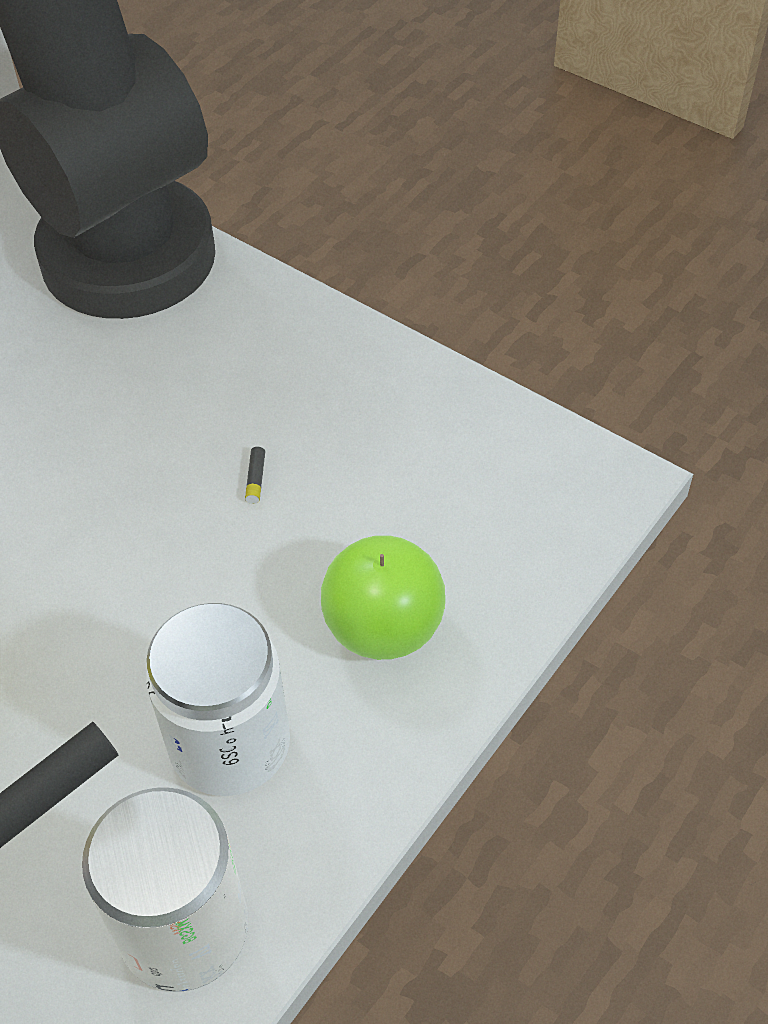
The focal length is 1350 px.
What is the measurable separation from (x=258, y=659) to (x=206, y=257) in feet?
1.419

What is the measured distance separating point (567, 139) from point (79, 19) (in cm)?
133.2

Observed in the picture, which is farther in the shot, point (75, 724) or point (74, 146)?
point (74, 146)

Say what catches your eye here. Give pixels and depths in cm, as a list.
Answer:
- jar (218, 698): 73.2 cm

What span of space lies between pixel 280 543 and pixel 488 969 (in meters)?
0.630

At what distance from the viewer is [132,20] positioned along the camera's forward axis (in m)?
2.325

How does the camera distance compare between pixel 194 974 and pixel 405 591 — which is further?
pixel 405 591

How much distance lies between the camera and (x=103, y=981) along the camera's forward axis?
0.751 m

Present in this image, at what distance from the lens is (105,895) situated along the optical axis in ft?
2.186

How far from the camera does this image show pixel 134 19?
2.326 metres

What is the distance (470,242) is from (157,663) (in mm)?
1347

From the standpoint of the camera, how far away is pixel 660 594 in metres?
1.609

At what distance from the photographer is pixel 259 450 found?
0.963 m

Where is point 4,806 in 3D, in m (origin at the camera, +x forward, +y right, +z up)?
(0.669, -0.188, -0.146)

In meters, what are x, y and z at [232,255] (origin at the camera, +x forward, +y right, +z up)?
(1.098, -0.123, 0.209)

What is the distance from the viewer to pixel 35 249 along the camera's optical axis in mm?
1060

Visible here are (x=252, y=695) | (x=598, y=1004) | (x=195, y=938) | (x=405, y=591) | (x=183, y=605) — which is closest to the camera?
(x=195, y=938)

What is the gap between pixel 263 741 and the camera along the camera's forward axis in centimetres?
77.7
